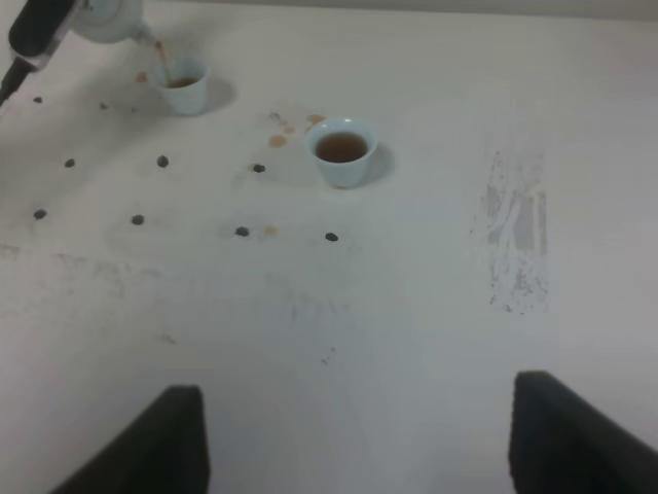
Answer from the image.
### how far away is the spot at (546, 356) from the camera in this shot
approximately 41cm

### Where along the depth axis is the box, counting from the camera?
not visible

### At which pixel can you see a teapot, and how far away, in cm?
(107, 20), 54cm

